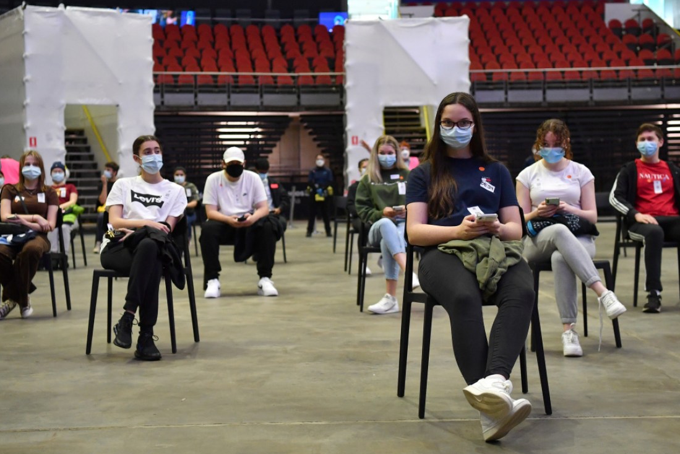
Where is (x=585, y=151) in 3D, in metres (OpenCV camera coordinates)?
(4.95, -1.52, 17.98)

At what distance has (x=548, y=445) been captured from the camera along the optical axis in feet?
9.52

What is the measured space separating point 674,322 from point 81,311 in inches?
153

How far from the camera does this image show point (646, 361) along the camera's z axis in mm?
4251

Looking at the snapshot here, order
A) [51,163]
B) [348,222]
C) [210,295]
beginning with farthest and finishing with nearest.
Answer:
[51,163] > [348,222] > [210,295]

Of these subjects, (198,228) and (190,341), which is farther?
(198,228)

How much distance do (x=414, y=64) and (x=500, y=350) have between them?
36.9 feet

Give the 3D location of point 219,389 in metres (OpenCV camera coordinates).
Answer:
(-0.51, 0.68, 3.74)

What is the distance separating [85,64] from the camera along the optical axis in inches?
499

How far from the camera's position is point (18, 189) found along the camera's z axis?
5981 mm

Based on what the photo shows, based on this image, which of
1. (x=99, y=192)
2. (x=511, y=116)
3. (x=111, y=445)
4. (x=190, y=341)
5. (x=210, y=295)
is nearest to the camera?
(x=111, y=445)

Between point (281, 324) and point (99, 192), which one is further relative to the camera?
point (99, 192)

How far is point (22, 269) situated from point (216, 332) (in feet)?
4.78

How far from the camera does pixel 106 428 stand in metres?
3.15

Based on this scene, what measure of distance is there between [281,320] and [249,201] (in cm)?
143

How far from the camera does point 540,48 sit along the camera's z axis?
19.2 metres

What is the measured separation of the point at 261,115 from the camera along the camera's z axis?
1785cm

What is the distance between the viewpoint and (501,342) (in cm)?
300

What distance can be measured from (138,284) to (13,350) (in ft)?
2.87

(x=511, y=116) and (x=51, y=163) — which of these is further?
(x=511, y=116)

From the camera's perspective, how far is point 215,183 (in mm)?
6720

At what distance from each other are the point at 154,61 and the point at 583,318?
14.6 metres

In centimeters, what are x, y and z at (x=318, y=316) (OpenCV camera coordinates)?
(-14, 58, 580)
